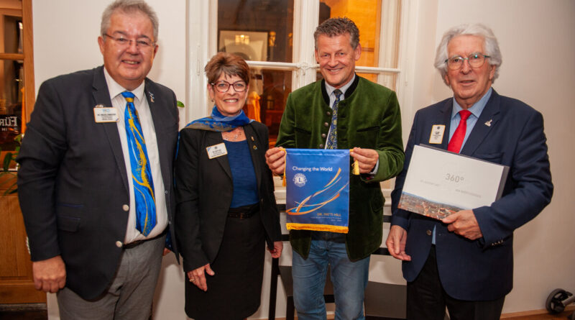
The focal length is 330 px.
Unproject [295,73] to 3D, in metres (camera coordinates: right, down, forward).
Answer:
(0.07, -0.77, 2.92)

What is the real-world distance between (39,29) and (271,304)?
98.5 inches

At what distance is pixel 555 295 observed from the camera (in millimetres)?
3125

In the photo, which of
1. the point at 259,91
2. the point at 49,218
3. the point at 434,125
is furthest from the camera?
the point at 259,91

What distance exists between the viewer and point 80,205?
1.39 meters

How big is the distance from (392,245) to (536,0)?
8.74 ft

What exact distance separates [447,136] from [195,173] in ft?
4.12

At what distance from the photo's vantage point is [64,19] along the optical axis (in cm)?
224

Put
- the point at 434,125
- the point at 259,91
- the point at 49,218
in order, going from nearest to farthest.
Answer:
the point at 49,218 < the point at 434,125 < the point at 259,91

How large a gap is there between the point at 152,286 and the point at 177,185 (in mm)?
535

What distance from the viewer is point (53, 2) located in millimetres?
2215

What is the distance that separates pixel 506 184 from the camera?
1.46 metres

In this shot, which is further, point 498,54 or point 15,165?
point 15,165

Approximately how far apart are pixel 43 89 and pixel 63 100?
89mm

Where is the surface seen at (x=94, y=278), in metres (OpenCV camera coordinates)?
(-0.84, 0.52, 1.43)

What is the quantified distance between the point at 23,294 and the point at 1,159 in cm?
127

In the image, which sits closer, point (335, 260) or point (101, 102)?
point (101, 102)

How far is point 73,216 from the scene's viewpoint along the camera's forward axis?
139cm

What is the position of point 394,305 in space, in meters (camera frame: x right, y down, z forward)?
(0.71, 0.96, 2.18)

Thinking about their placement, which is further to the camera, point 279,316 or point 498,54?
point 279,316

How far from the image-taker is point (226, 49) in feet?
9.21

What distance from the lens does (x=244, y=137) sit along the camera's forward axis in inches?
71.9

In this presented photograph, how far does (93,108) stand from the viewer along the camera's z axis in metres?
1.43
